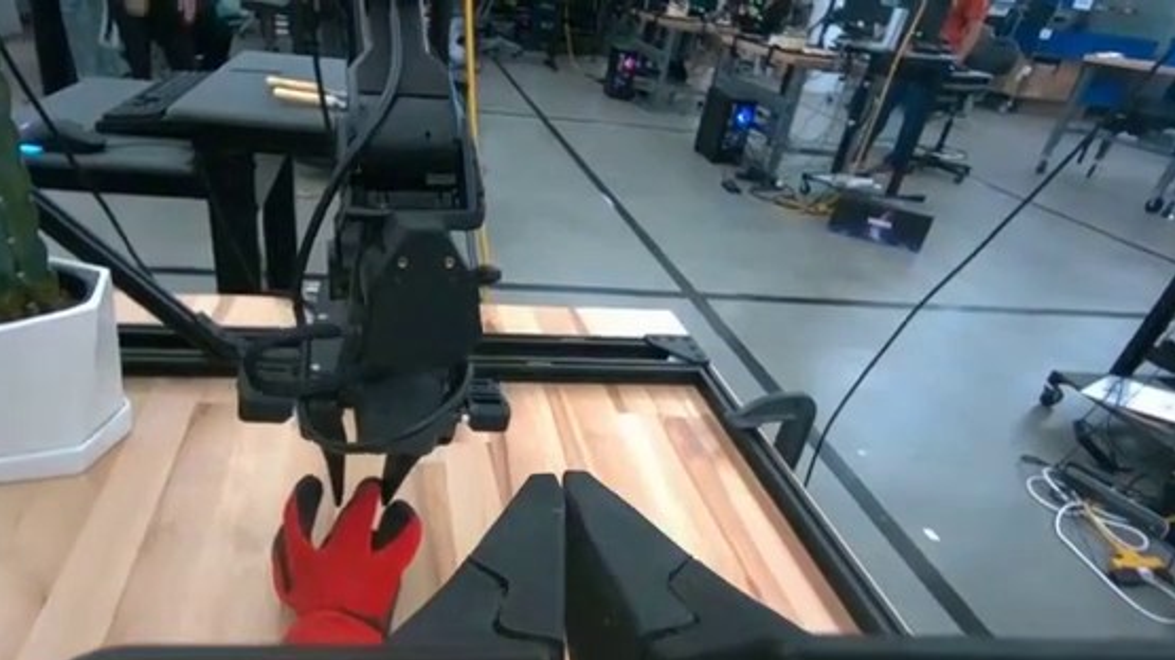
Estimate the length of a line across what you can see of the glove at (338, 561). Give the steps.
Actual span: about 9.0 cm
Endpoints: (273, 559), (408, 564)
Apparent span = sqrt((408 - 273)^2 + (564 - 559)^2) = 135 px
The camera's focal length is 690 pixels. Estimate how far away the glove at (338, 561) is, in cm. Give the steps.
Depth = focal length * actual span / apparent span = 690 * 9.0 / 135 = 46.0 cm
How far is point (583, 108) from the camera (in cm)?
625.1
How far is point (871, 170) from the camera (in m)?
4.626
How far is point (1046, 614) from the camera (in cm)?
168.6
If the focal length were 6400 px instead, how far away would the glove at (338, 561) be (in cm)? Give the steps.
Depth = focal length * actual span / apparent span = 6400 * 9.0 / 135 = 426.7 cm
